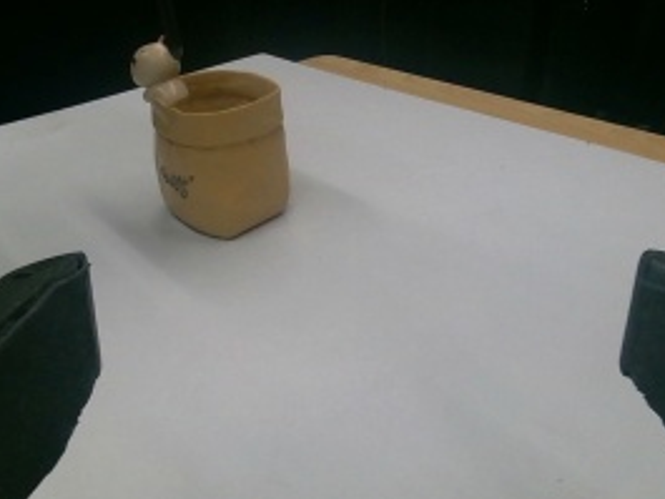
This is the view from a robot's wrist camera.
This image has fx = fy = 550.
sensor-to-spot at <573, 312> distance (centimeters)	26.0
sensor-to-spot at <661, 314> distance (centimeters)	7.9
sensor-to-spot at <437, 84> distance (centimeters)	60.0
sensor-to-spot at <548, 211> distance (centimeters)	33.5
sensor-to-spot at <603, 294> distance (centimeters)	27.0
